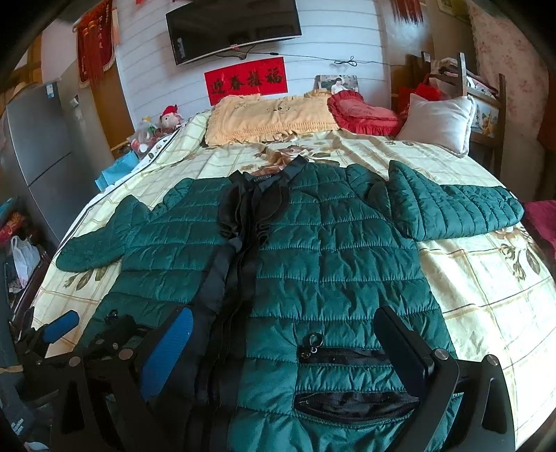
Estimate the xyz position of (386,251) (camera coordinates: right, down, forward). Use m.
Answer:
(0.130, 0.006, 0.240)

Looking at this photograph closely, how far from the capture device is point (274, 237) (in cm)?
28.4

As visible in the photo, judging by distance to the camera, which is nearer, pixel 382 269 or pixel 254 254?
pixel 382 269

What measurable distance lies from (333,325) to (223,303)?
0.12 metres

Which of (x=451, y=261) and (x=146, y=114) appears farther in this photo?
(x=146, y=114)

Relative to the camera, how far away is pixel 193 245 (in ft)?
0.95

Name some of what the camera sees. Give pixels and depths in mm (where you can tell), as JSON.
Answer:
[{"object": "bed", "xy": [486, 278]}, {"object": "pocket", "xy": [351, 399], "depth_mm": 134}]

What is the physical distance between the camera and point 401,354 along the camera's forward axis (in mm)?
71

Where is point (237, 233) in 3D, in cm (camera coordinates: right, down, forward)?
(-5.8, -1.8, 28.8)

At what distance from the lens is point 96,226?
501 millimetres

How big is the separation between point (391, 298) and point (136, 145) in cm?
143.6

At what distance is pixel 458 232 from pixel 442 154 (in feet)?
1.59

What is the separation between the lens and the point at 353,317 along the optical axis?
0.618 feet

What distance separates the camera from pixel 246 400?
140 millimetres

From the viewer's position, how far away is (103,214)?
1.747 ft

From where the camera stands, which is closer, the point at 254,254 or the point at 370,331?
the point at 370,331

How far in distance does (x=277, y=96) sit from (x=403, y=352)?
4.568ft

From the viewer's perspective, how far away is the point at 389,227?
0.26 meters
